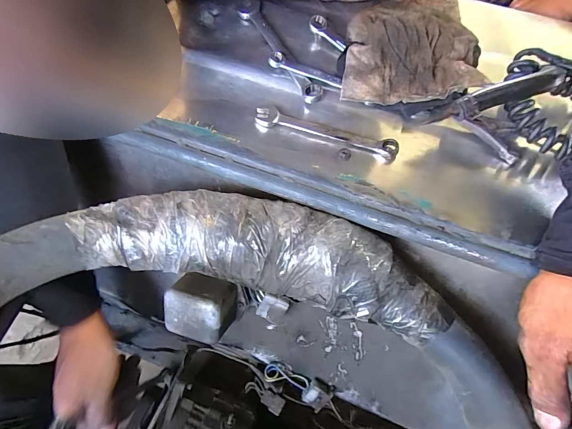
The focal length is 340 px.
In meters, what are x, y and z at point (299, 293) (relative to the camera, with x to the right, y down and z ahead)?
(0.012, 0.071, 0.313)

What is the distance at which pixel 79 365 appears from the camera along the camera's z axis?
34.2 cm

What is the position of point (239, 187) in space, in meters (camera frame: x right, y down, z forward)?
(-0.051, -0.029, 0.369)

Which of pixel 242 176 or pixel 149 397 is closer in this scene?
pixel 242 176

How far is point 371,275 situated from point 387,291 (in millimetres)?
21

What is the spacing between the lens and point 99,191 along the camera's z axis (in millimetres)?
407

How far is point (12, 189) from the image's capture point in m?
0.308

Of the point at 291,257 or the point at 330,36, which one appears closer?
the point at 291,257

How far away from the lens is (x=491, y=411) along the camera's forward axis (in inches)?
11.25

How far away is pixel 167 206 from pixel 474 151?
12.04 inches

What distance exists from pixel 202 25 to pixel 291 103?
0.512 ft

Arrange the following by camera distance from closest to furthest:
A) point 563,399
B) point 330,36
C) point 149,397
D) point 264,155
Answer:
point 563,399 < point 264,155 < point 330,36 < point 149,397

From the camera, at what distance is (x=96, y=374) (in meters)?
0.347

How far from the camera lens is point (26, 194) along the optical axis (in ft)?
1.049

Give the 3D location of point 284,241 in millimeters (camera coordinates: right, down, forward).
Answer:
(-1, 23, 298)

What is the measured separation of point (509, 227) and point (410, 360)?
171 millimetres

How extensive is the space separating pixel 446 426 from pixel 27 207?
491 millimetres

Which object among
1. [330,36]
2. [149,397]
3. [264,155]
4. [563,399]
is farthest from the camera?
[149,397]

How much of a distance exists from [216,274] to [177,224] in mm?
58

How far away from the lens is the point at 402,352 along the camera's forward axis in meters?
0.373

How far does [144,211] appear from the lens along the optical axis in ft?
0.981

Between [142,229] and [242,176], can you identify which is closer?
[142,229]

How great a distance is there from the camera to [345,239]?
0.977 ft
